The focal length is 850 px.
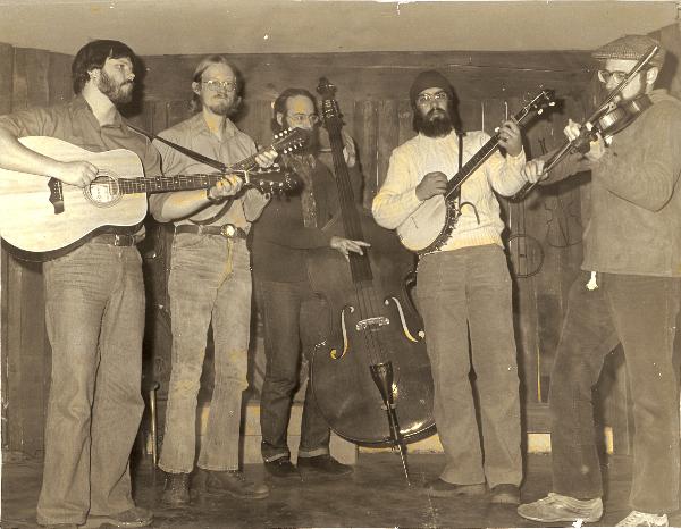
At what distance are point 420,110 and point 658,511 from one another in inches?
88.9

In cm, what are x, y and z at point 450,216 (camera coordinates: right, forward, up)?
(55, 427, 24)

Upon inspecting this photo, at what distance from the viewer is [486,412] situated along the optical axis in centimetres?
420

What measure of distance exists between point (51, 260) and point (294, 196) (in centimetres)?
154

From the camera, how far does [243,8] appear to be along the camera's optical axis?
4.93 metres

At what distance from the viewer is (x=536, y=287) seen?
5.95 m

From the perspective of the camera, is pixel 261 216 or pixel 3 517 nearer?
pixel 3 517

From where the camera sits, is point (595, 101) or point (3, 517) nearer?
point (3, 517)

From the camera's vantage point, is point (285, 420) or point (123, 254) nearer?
point (123, 254)

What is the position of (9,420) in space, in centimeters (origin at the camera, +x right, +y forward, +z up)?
(-215, 553, -101)

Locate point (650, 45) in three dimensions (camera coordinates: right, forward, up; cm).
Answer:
(134, 368, 95)

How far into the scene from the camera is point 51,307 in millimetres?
3758

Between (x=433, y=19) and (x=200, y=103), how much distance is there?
1.54 meters

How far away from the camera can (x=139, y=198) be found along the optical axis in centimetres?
391

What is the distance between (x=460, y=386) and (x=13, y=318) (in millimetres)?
3097

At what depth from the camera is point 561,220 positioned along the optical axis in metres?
5.94

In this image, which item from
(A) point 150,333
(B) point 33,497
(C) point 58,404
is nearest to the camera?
(C) point 58,404

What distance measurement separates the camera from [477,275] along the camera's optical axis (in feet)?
14.0

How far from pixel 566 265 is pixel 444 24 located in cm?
190

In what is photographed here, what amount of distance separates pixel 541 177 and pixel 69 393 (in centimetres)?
230

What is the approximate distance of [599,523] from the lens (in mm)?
3758

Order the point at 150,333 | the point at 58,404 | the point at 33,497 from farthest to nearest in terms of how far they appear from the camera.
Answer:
1. the point at 150,333
2. the point at 33,497
3. the point at 58,404

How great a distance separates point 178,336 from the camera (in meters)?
4.29
